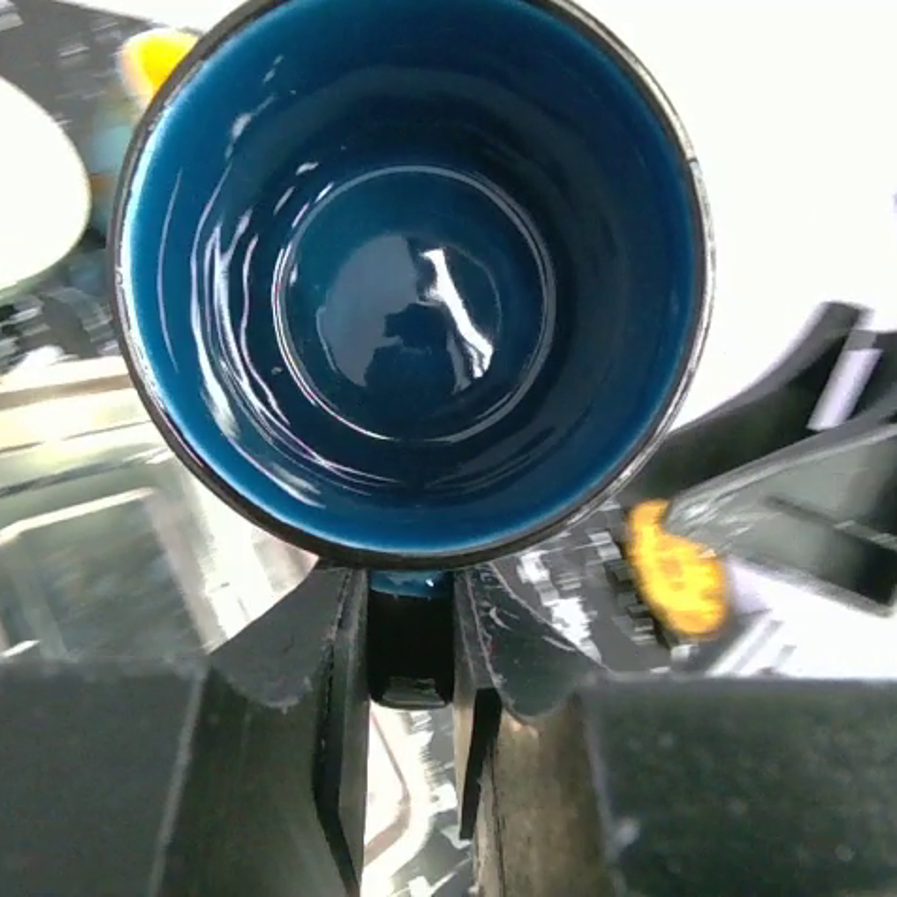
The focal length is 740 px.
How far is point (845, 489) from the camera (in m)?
0.242
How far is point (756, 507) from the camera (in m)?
0.243
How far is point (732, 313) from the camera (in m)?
0.781
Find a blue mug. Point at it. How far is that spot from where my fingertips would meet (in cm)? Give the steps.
Where the fingertips would meet: pixel (417, 547), depth ≈ 14.9 cm
Blue mug: pixel (413, 242), depth ≈ 14.3 cm
Ahead = object depth − fingertip depth = 14.3 − 14.9 = -0.6 cm
Right of the fingertips ≈ -0.1 cm
Down from the fingertips ≈ -6.0 cm
Total distance = √(ahead² + right² + down²) = √((-0.6)² + (-0.1)² + (-6.0)²) = 6.0 cm
